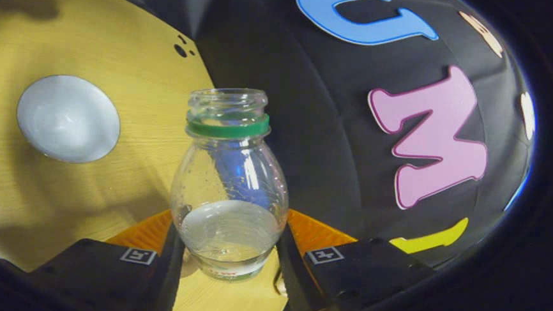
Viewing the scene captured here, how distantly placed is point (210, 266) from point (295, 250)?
0.053m

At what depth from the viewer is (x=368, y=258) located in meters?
0.077

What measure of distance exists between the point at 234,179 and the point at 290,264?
0.183 ft

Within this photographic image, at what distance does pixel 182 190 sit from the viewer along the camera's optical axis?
9.0 cm

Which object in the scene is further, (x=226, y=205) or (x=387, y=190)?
(x=387, y=190)

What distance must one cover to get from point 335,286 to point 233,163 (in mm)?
72

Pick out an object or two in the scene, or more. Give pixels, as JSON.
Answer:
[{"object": "teacup", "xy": [68, 119]}, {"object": "clear water bottle", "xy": [228, 181]}]

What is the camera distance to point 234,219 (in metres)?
0.091

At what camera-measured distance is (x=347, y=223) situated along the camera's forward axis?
0.528 metres

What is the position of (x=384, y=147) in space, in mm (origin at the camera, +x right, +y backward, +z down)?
(275, -478, -21)

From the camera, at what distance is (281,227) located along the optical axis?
0.358 ft

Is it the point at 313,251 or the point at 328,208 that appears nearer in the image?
the point at 313,251

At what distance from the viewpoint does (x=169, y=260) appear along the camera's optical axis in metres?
0.073

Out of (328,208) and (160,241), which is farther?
(328,208)

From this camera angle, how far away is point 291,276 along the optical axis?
8.7cm

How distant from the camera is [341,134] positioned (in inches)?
20.47

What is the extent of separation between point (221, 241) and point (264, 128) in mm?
65

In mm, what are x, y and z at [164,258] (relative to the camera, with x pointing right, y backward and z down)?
(-46, -73, 53)
